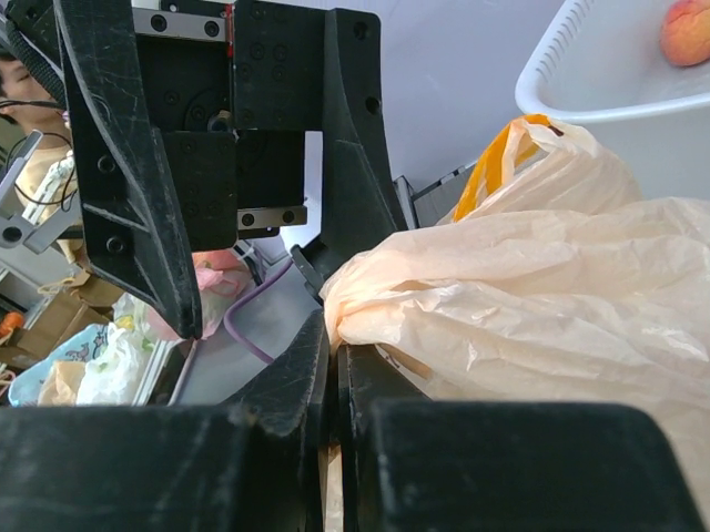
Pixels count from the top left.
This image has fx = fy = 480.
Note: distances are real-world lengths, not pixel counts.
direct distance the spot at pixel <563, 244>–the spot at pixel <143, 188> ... 0.12 m.
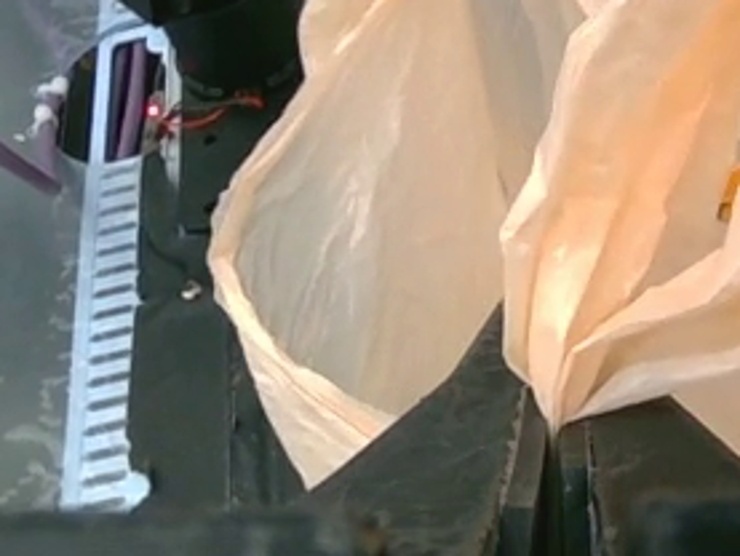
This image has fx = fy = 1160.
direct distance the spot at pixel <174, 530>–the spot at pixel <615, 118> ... 0.06 m.
